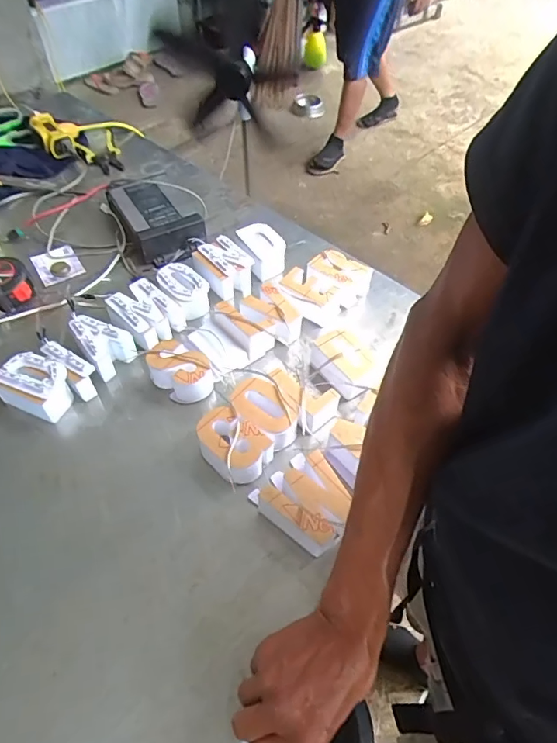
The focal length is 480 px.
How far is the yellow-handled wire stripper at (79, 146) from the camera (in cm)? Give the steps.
Opposite edges: (28, 122), (145, 137)
True span ≈ 23.7 cm
Apparent span = sqrt((145 - 28)^2 + (137 - 122)^2) = 118 px
Distance from the camera = focal length * true span / apparent span = 480 * 23.7 / 118 = 96.4 cm
